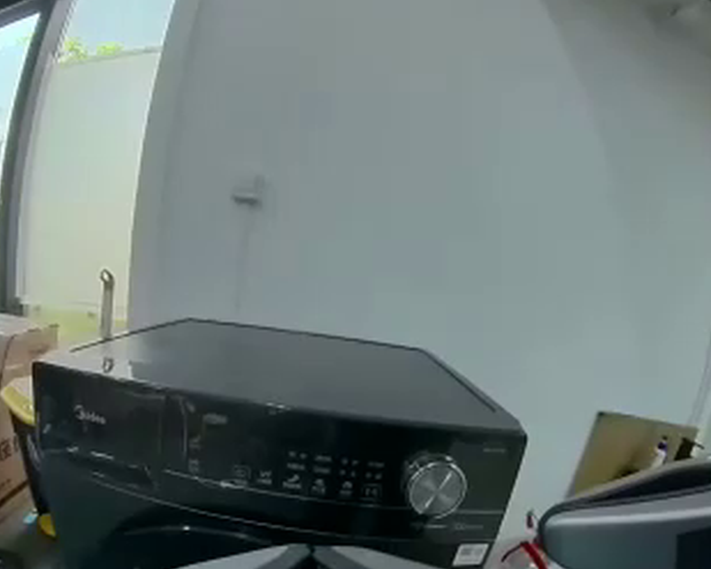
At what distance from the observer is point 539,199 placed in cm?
111.0

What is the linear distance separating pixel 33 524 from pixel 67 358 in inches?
43.96

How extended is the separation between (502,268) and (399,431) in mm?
918

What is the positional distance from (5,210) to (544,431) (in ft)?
8.39

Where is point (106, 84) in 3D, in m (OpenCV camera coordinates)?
(-1.049, -0.974, 1.308)

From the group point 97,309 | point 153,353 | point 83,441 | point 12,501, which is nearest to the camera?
point 83,441

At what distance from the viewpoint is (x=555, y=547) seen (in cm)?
10.7

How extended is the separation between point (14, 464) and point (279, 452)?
1331 millimetres

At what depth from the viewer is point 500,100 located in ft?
3.62

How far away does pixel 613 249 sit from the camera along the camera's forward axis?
1.14 meters

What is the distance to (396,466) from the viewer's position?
301 mm

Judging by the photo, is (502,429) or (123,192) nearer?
(502,429)

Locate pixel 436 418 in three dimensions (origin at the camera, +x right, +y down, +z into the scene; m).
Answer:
(0.084, 0.130, 0.330)

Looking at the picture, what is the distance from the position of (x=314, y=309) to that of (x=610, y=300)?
102.9 cm

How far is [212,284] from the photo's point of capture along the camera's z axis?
1031 millimetres

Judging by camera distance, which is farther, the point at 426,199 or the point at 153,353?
the point at 426,199

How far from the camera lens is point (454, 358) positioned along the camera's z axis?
3.556 feet

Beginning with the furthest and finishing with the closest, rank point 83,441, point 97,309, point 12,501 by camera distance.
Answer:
1. point 97,309
2. point 12,501
3. point 83,441

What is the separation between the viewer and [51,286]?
1.29 m

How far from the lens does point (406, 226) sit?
3.529ft

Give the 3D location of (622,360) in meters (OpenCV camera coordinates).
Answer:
(0.993, 0.222, 1.137)

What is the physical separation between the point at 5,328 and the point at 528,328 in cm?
185.4
